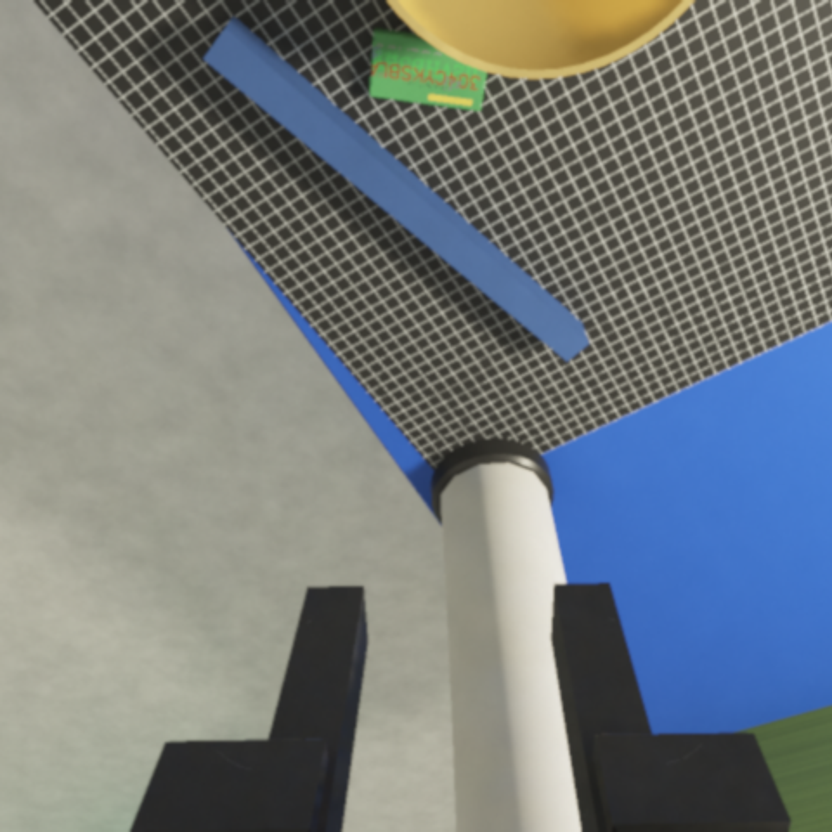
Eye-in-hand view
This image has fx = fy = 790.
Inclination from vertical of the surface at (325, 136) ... 90 degrees
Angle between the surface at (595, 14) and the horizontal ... 57 degrees
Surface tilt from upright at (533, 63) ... 19 degrees
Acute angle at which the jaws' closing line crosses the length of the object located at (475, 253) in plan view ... 44 degrees
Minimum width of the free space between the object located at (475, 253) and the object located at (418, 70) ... 0.7 inches
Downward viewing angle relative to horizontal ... 51 degrees
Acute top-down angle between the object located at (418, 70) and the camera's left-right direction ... 7 degrees
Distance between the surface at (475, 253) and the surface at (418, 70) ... 3.9 inches
